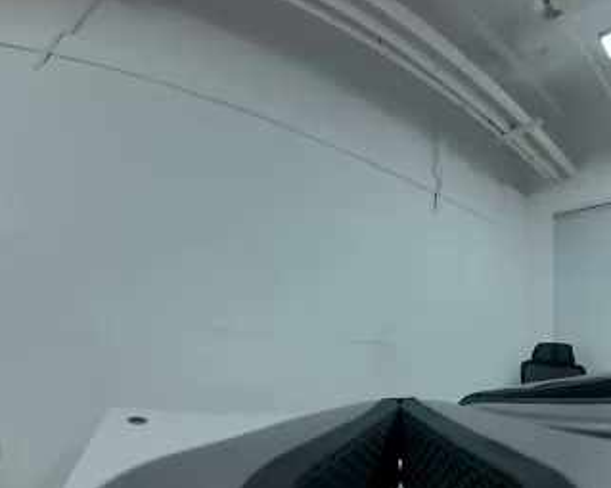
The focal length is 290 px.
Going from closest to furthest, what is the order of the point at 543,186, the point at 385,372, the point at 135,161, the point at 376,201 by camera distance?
1. the point at 135,161
2. the point at 385,372
3. the point at 376,201
4. the point at 543,186

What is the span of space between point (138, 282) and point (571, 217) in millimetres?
3114

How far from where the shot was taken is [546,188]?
2136 mm

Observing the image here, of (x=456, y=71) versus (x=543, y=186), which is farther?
(x=543, y=186)

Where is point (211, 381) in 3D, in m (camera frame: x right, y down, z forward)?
(-0.439, 0.598, 1.249)

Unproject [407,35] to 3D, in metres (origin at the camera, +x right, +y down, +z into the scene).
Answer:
(0.518, -1.251, 1.434)

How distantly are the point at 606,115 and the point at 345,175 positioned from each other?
2591 mm

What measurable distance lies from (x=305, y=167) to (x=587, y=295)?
2.384 meters

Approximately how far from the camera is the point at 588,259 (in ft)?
5.351

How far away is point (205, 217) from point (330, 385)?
102.3cm

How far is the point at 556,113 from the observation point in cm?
209.0

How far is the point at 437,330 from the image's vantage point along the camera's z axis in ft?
5.562

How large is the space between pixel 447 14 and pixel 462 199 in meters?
1.598

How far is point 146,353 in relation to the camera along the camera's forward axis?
3.903ft

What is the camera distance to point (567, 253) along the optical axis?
1.819m

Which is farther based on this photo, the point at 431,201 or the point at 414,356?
the point at 431,201

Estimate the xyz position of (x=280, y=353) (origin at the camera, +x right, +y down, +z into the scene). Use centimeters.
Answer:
(-13.4, 51.8, 137.0)

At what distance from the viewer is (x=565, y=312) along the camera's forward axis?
1724mm

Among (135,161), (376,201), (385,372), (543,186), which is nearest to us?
(135,161)

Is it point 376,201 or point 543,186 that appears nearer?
point 376,201

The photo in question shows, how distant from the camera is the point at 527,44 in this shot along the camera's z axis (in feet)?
5.810

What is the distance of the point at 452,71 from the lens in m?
1.529

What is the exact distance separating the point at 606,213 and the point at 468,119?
59.08 inches
